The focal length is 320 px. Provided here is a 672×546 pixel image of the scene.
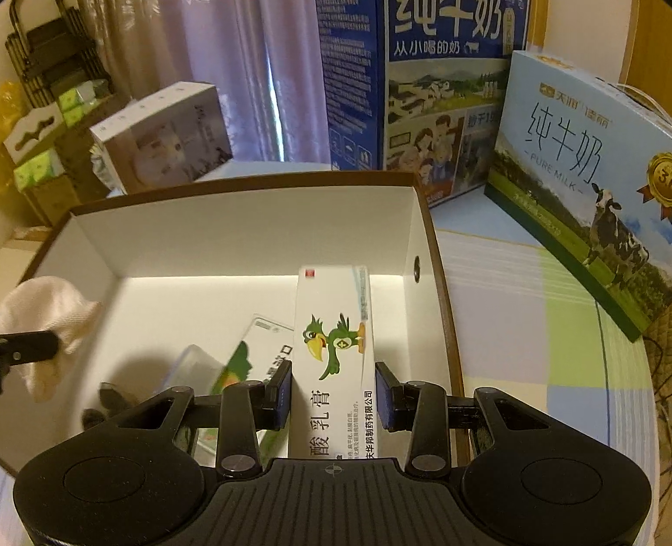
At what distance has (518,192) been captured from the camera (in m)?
0.345

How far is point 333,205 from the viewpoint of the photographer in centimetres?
25.3

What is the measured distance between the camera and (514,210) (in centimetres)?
36.3

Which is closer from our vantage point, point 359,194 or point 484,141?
point 359,194

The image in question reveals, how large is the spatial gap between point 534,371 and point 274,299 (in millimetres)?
254

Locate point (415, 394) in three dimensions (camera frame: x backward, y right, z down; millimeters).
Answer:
(-95, 25, 38)

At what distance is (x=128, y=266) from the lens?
321 millimetres

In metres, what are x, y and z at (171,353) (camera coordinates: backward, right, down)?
(-0.275, -0.157, 0.075)

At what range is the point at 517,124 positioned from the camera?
30.1 cm

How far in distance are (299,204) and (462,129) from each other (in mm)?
209

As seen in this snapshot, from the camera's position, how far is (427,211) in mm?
209

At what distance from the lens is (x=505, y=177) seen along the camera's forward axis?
1.166ft

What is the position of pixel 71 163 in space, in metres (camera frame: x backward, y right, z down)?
(-0.751, -0.855, -0.373)

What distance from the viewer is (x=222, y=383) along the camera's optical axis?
221 millimetres

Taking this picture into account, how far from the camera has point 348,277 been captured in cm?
15.9

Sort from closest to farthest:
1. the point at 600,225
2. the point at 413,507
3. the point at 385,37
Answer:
the point at 413,507 → the point at 385,37 → the point at 600,225

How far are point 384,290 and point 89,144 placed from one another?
1.129 meters

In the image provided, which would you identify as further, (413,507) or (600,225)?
(600,225)

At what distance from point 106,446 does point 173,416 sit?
0.82 inches

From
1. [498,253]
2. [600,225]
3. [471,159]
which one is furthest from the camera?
[471,159]

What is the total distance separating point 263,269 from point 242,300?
1.48 inches

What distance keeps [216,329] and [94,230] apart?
178 mm

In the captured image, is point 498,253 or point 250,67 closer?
point 498,253
